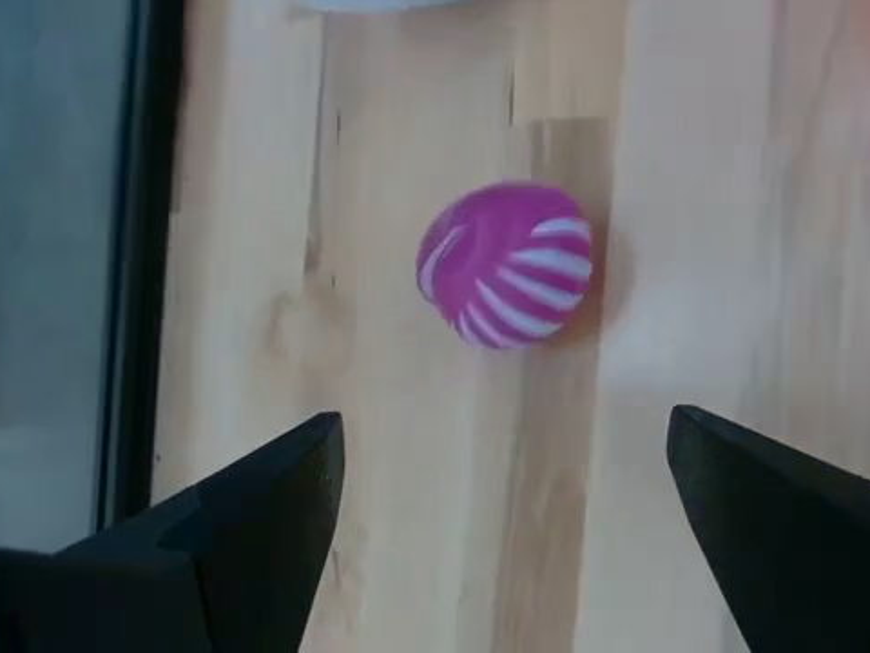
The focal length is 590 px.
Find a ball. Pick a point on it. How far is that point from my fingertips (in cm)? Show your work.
Where the fingertips would meet: at (504, 435), depth ≈ 11.0 cm
Ball: at (506, 247), depth ≈ 16.1 cm
Forward = object depth − fingertip depth = 16.1 − 11.0 = 5.1 cm
Right of the fingertips ≈ 0.5 cm
Down from the fingertips ≈ -4.2 cm
Distance = √(forward² + right² + down²) = √(5.1² + 0.5² + (-4.2)²) = 6.6 cm
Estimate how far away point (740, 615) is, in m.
0.09
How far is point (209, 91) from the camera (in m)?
0.29
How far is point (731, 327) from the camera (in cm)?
17.5
